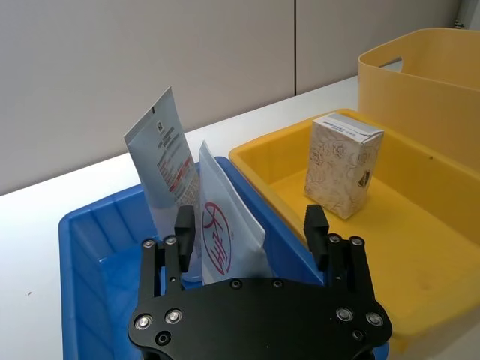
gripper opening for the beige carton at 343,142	63 mm
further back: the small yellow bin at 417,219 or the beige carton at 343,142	the small yellow bin
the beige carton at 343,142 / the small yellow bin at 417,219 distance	126 mm
